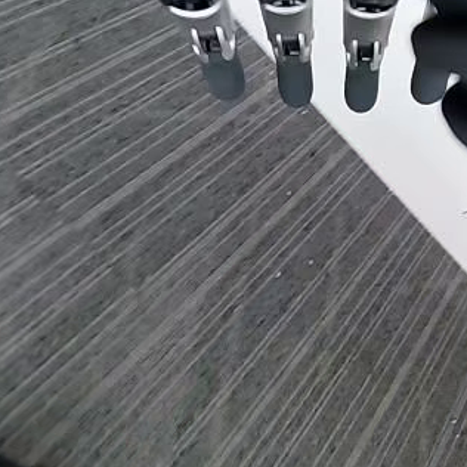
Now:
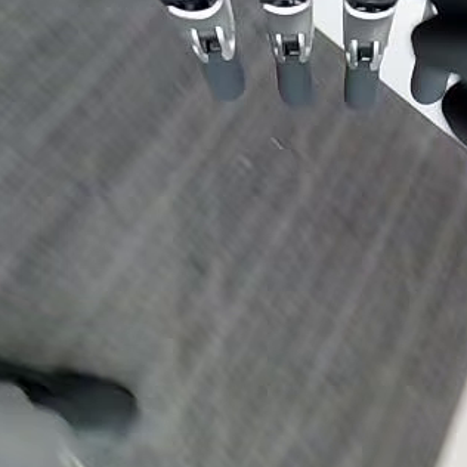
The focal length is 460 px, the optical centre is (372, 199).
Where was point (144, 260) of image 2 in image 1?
[156, 362]
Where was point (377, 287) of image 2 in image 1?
[385, 436]
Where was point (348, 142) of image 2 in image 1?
[379, 273]
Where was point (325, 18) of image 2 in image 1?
[379, 155]
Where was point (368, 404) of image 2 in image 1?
out of view
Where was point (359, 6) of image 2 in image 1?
on the gripper
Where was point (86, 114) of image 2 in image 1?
[145, 205]
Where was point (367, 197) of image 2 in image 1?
[389, 332]
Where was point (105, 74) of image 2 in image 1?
[172, 172]
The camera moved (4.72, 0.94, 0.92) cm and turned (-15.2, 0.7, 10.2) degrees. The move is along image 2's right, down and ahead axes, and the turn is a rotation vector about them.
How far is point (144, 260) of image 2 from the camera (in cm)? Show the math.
Same point in image 1: (156, 362)
Lens distortion: small
Without the rotation = (156, 362) rotated by (15.2, -0.7, -10.2) degrees = (183, 268)
Disparity in x = 183 - 144 = 39 px
Pixels from centre = 183 - 372 = -189 px
Depth = (focal length × move right - pixels from centre × move ahead) / disparity = (460 × 4.72 - (-189) × 0.92) / 39 = (2171.2 - (-173.88)) / 39 = 2345.08 / 39 = 60.1 cm
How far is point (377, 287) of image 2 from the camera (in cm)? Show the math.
Same point in image 1: (385, 436)
Lens distortion: small
Without the rotation = (385, 436) rotated by (15.2, -0.7, -10.2) degrees = (406, 293)
Disparity in x = 406 - 377 = 29 px
Pixels from centre = 406 - 372 = 34 px
Depth = (focal length × move right - pixels from centre × move ahead) / disparity = (460 × 4.72 - 34 × 0.92) / 29 = (2171.2 - 31.28) / 29 = 2139.92 / 29 = 73.8 cm
